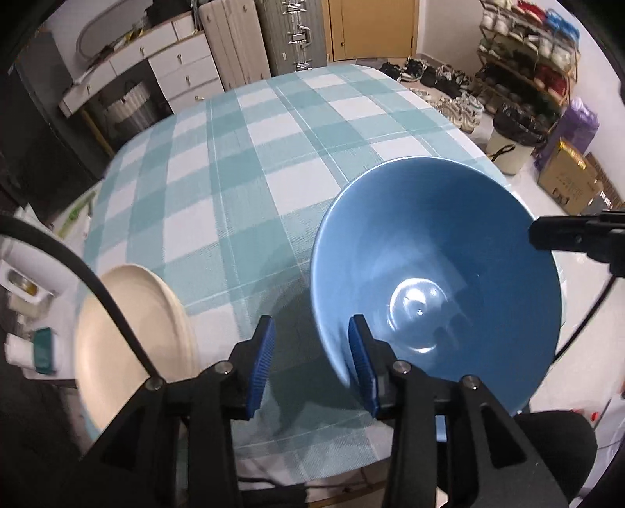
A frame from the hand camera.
distance camera to the blue bowl located at <433, 281>: 182 millimeters
Distance (the checked tablecloth located at <250, 163>, the spot at pixel <329, 121>): 147 millimeters
farther target (the spot at pixel <171, 194>, the spot at pixel <487, 134>): the spot at pixel <487, 134>
